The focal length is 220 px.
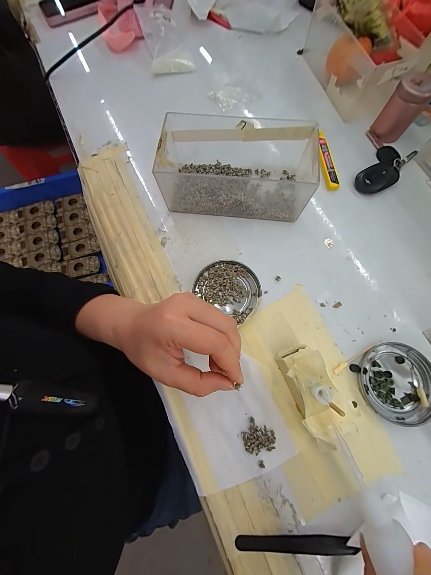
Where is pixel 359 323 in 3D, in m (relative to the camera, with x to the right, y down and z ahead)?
(0.168, 0.042, 0.255)

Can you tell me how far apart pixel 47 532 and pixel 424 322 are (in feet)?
1.275

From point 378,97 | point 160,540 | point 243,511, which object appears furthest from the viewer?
point 160,540

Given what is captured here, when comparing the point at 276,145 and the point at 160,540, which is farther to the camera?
the point at 160,540

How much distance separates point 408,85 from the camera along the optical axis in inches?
10.80

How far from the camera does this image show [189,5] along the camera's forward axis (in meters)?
0.402

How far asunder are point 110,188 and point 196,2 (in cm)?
41.4

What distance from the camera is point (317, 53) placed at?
0.378 metres

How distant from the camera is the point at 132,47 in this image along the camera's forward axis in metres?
0.404

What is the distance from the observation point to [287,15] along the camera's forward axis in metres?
0.391

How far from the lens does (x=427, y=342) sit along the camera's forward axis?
24.7 centimetres

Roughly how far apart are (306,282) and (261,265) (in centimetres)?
5.9

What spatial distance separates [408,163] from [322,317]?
270mm

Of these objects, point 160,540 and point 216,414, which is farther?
point 160,540

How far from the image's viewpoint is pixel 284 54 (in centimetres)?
39.0

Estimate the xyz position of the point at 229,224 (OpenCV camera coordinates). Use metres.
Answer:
(0.019, -0.085, 0.295)

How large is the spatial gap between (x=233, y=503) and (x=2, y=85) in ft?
3.263

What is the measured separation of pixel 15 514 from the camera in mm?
131

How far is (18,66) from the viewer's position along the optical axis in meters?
0.523

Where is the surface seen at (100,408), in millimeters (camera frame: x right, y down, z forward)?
(-110, 115, 208)

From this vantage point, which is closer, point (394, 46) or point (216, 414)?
point (216, 414)

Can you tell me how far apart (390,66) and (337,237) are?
8.91 inches

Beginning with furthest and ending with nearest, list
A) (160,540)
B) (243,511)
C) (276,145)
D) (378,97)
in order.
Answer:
1. (160,540)
2. (378,97)
3. (276,145)
4. (243,511)
